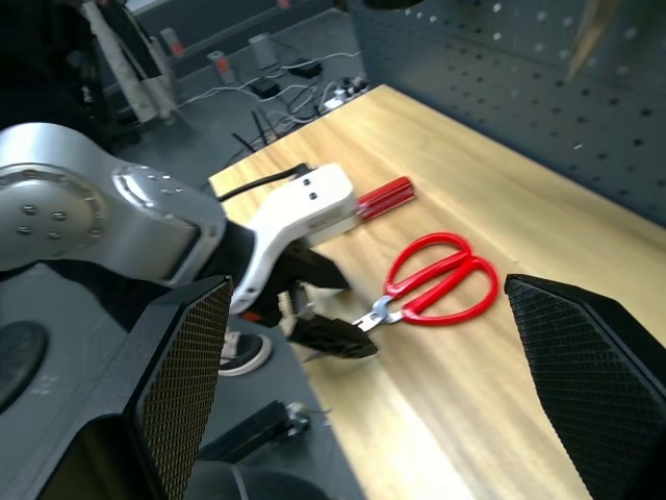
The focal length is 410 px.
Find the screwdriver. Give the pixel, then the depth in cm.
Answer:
(384, 195), 40.9 cm

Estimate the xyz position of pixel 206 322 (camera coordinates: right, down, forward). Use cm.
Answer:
(-2.5, 1.5, 8.5)

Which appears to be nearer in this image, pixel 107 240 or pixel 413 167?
pixel 107 240

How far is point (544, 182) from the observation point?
0.37m

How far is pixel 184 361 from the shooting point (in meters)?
0.07

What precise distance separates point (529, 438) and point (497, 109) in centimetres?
30.5

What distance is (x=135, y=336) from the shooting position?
70 mm

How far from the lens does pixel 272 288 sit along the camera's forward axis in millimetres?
264

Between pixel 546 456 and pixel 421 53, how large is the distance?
428mm

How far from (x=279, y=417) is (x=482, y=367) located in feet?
2.49

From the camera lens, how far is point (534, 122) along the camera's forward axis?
0.37m

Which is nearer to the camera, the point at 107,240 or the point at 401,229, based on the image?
the point at 107,240

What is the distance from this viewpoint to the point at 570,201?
350mm

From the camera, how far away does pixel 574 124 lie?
1.083ft

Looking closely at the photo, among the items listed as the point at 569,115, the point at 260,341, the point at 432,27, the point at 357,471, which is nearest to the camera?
the point at 357,471

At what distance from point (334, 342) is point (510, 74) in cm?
28.6

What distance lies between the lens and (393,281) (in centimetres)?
35.4

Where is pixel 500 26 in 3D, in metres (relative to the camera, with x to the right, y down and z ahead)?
(0.148, -0.191, 0.349)
